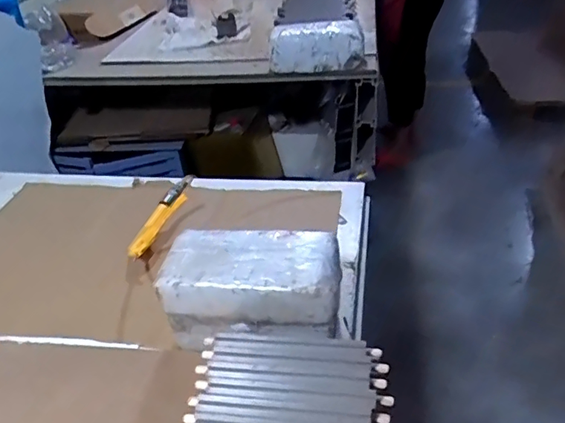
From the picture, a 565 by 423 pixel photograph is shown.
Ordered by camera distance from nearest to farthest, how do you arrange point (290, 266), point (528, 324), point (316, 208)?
1. point (290, 266)
2. point (316, 208)
3. point (528, 324)

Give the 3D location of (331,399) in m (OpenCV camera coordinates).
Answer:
(0.043, 0.166, 0.439)

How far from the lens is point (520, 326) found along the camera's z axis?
1.741m

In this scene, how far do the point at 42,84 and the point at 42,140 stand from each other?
17.7 cm

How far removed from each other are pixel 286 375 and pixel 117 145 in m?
1.522

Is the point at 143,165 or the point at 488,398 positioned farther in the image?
the point at 143,165

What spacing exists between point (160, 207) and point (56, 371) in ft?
1.085

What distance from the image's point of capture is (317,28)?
1.362 meters

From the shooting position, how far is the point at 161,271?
0.601 metres

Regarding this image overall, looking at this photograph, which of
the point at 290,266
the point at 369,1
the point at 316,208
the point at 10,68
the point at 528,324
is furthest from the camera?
the point at 369,1

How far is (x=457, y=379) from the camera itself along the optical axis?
158.7 centimetres

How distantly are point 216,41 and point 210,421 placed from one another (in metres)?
1.525

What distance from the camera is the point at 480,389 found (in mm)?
1559

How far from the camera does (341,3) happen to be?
1.857m

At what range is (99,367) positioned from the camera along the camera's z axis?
2.018ft

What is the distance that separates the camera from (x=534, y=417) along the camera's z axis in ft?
4.843

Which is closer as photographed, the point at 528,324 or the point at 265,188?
the point at 265,188

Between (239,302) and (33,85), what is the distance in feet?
3.962

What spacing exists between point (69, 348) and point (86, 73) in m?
1.198

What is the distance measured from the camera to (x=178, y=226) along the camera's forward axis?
865mm

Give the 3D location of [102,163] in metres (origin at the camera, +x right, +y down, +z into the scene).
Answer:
(-0.644, -0.171, 1.786)

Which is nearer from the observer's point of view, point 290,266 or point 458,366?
point 290,266

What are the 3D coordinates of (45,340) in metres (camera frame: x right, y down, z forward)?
(-0.316, 0.172, 0.667)
